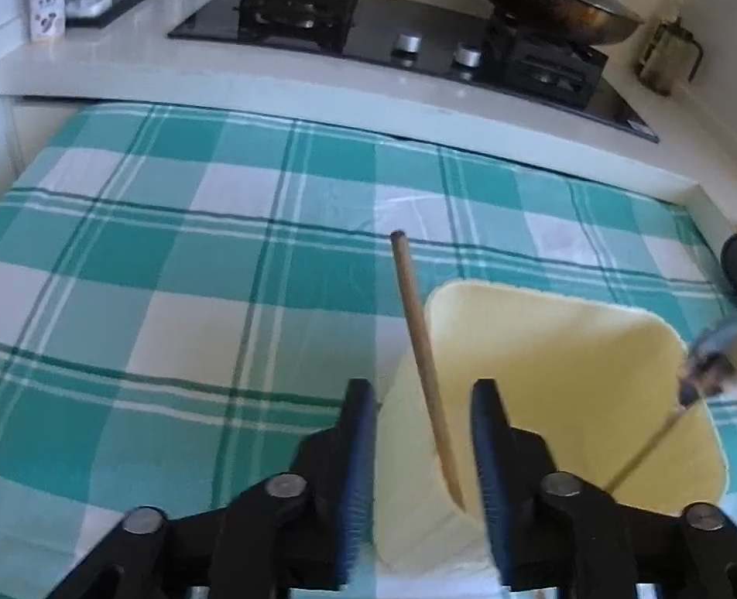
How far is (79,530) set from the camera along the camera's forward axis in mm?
217

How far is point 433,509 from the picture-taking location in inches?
6.67

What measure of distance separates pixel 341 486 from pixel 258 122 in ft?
1.62

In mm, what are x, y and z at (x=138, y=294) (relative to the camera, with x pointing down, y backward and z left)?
(-2, -335, 176)

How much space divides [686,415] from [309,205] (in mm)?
354

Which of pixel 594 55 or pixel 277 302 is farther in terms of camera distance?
pixel 594 55

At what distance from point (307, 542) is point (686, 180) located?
703 mm

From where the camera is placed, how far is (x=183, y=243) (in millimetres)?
377

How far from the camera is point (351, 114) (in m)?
0.52

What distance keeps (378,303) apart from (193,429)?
172mm

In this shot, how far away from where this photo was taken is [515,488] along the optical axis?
8.3cm

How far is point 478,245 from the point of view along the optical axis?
1.457 ft

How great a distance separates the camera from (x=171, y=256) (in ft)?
1.20

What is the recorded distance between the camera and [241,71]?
19.02 inches

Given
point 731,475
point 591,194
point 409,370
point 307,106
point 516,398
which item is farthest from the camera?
point 591,194

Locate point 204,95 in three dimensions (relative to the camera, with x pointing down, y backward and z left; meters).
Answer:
(-0.231, -0.495, 0.194)

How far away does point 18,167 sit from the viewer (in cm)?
55.5

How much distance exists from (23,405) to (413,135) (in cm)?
47.8

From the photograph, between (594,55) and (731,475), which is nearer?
(731,475)

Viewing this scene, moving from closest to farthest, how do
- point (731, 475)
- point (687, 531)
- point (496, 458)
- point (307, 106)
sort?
point (687, 531), point (496, 458), point (731, 475), point (307, 106)

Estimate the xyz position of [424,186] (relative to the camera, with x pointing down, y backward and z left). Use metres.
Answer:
(-0.119, -0.488, -0.058)

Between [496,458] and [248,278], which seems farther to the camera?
[248,278]

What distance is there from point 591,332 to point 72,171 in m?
0.48
